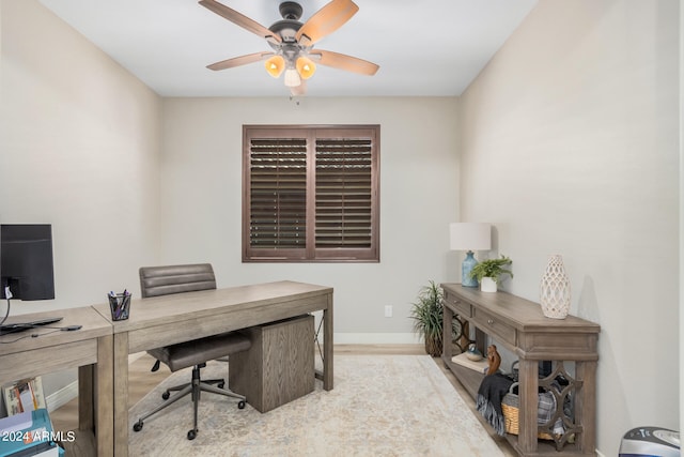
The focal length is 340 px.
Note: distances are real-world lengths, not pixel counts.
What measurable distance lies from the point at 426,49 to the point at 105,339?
9.95 feet

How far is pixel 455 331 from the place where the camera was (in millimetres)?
3668

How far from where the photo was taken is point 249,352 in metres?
2.42

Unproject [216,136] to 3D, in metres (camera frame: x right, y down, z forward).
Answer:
(-1.45, -1.06, 3.94)

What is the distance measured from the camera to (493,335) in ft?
7.20

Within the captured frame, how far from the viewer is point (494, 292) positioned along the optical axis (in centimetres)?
275

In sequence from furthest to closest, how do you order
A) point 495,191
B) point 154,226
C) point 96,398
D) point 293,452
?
point 154,226 → point 495,191 → point 293,452 → point 96,398

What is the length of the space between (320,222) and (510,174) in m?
2.02

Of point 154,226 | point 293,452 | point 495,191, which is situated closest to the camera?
point 293,452

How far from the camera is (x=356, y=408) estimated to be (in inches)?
95.5

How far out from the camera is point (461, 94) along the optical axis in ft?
12.6

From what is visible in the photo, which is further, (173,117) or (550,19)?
(173,117)

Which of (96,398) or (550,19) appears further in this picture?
(550,19)

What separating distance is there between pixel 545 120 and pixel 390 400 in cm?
225

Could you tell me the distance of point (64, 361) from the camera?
59.3 inches

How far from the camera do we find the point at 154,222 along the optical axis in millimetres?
3801

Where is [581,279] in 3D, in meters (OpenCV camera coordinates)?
(1.35, 0.29, 1.91)

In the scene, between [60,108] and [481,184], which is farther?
[481,184]

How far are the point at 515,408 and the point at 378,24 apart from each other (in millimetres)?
2703

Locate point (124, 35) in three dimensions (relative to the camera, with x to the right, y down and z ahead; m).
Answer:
(-1.72, -1.52, 2.69)

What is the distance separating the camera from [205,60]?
10.1 ft

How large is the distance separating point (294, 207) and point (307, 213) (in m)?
0.17

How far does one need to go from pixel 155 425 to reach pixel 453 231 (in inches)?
104
